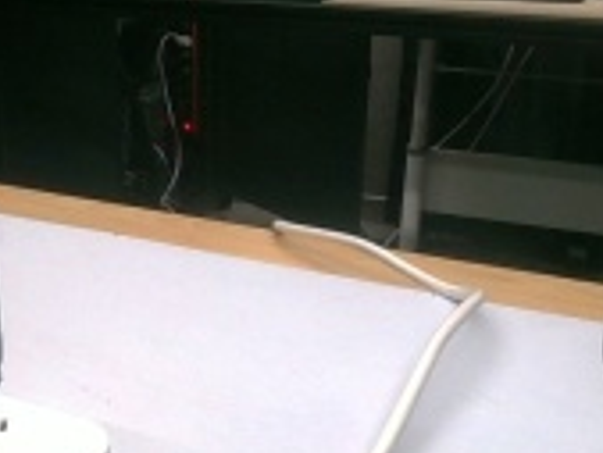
> Judge whether the spot at x=594, y=65 lies more than 1.1 m away from the camera. Return a boolean.
true
> how far away is the spot at x=576, y=98 from the camera in this shot
[m] Round it. Digits only.
2.0
> What is the Euclidean distance between the spot at x=123, y=312 and the spot at x=372, y=190 (m)? Round it. Digits only.
1.7
> Please tell me the depth of the spot at x=412, y=190 as seen from the camera. [m] Round it. Digits only.
1.9
